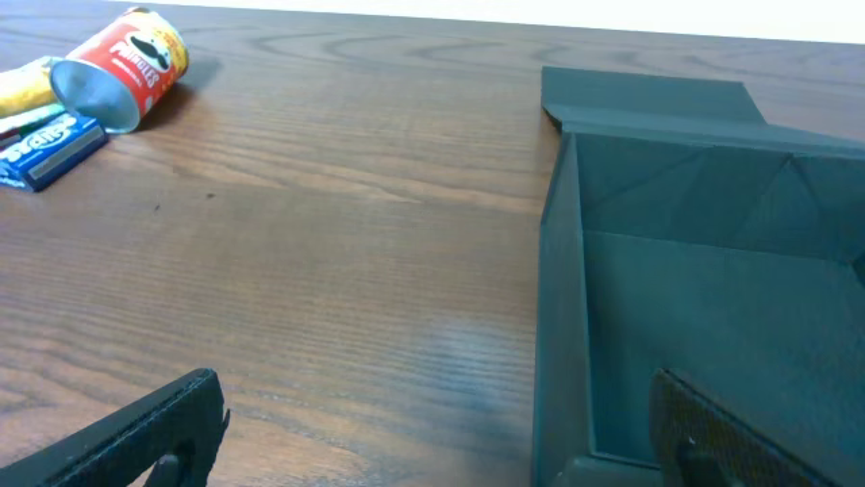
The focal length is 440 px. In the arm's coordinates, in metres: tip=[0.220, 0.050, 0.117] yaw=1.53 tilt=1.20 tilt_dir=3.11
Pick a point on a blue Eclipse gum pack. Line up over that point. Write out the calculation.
Blue Eclipse gum pack: at (41, 157)
Spot straight below the gripper: below the picture
Gap right in the picture ~ -0.301 m
Gap up in the picture ~ 0.233 m
Picture right, in the arm's axes = (cos(yaw), sin(yaw)) = (cos(1.53), sin(1.53)) = (0.041, 0.999)
Picture up, in the arm's axes = (-sin(yaw), cos(yaw)) = (-0.999, 0.041)
Move = gap right * picture right + gap up * picture up = -0.301 * (0.041, 0.999) + 0.233 * (-0.999, 0.041) = (-0.245, -0.291) m
Target = tip + move = (0.220, 0.050) + (-0.245, -0.291) = (-0.025, -0.241) m
Length of the move = sqrt((-0.245)**2 + (-0.291)**2) = 0.380 m
Already lined up (within 0.02 m)? 0.380 >= 0.02, so no
